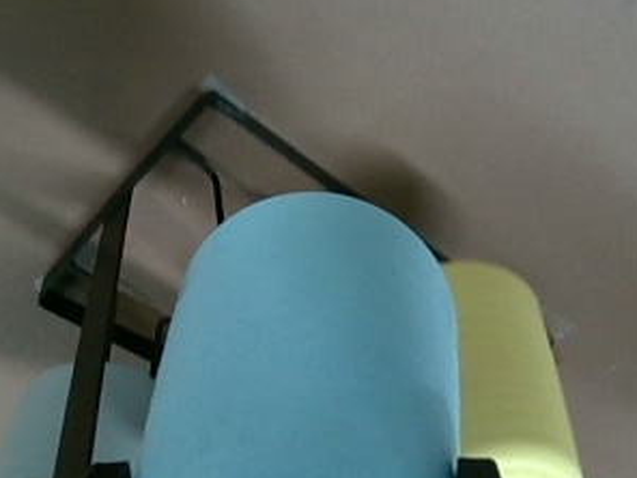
### Roughly how much farther back than the blue cup seen at (293,464) is the point at (250,69)?
1. 420 mm 2. 214 mm 3. 823 mm
2

### The point at (620,209) is it farther from camera than the point at (480,24)?
1. No 2. Yes
2

### Can you tell if the point at (156,209) is closer to the camera than the point at (392,459)?
1. No 2. Yes
1

